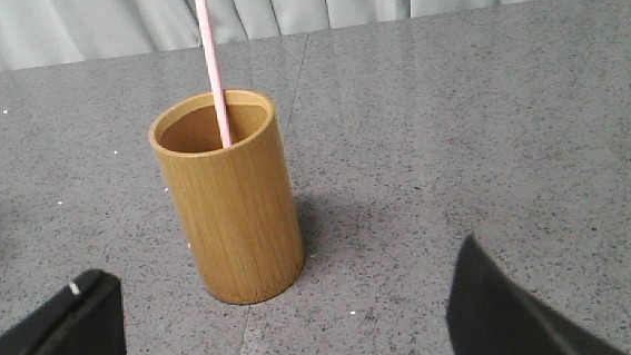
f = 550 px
I'd like the real length of the cup near (232, 193), please.
Options: 27 centimetres | 15 centimetres
15 centimetres
will need to grip the cup near (232, 193), how wide is it
Options: 16 centimetres | 8 centimetres
8 centimetres
How far into the scene is the cup near (232, 193), counting from the camera?
Options: 33 centimetres | 15 centimetres | 7 centimetres
33 centimetres
